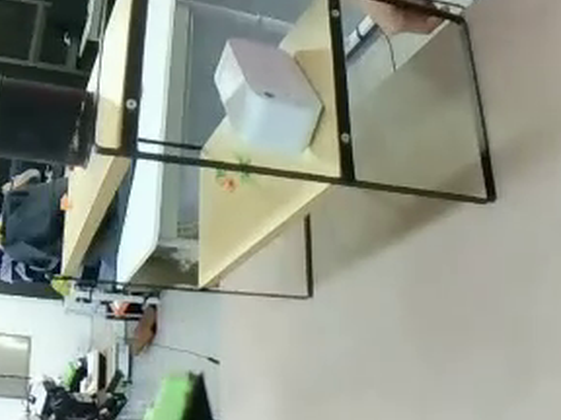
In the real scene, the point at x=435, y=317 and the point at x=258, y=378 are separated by 47.1 centimeters, point to point.
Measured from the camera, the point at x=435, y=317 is 69.0 centimeters away.
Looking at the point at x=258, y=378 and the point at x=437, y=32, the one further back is the point at x=258, y=378.
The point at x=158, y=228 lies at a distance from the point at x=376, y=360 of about 125.9 centimeters.
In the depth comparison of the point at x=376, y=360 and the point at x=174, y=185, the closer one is the point at x=376, y=360.
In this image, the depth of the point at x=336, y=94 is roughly 58.4 centimeters.
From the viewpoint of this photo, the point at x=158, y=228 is 194.8 centimeters away.
